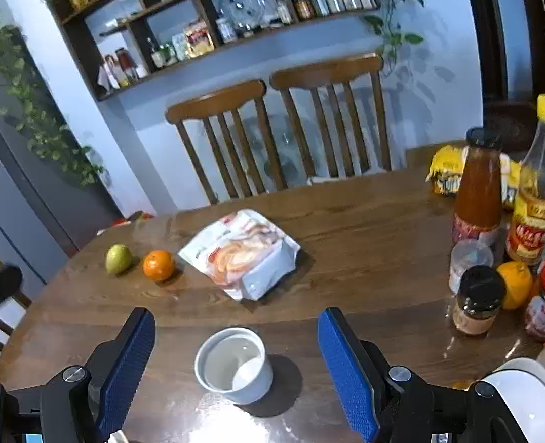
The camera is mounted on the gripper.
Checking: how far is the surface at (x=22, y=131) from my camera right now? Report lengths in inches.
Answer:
41.0
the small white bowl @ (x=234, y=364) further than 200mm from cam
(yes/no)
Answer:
Yes
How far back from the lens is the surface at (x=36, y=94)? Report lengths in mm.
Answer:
1094
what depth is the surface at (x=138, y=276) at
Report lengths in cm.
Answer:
59.5
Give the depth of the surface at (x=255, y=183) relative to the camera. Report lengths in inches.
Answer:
53.5
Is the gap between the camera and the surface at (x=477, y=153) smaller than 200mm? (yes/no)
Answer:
No
